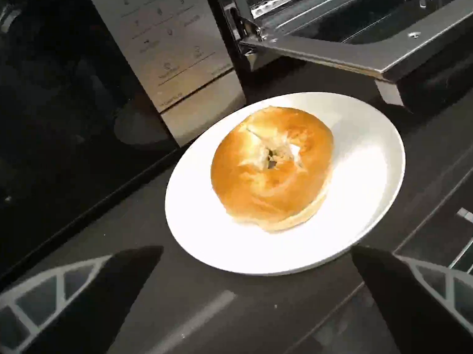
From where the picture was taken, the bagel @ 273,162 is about 20.4 cm away.
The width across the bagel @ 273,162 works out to 8.6 cm.
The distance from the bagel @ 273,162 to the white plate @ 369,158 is 7.4 cm.
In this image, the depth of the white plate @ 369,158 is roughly 22.0 cm.
